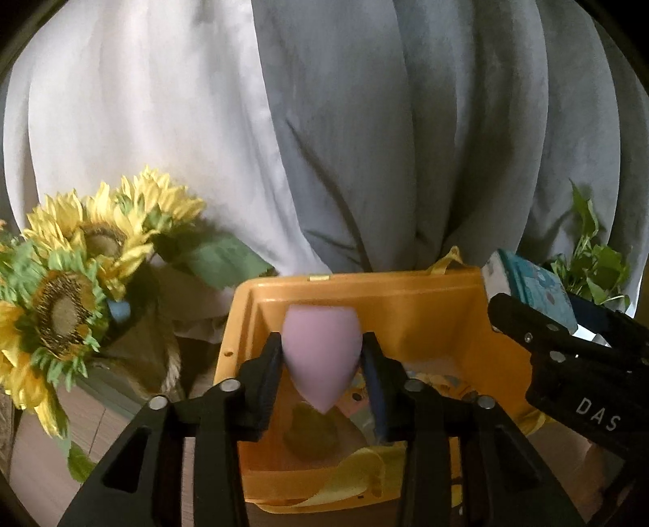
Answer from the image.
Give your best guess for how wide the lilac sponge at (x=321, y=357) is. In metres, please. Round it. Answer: ~0.03 metres.
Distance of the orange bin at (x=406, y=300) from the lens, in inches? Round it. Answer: ~10 inches.
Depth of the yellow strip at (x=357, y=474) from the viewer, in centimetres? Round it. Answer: ~8 centimetres.
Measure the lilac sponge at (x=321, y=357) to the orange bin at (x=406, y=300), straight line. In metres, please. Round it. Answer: ~0.18 metres.
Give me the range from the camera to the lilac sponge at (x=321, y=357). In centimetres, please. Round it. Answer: ~10 centimetres.
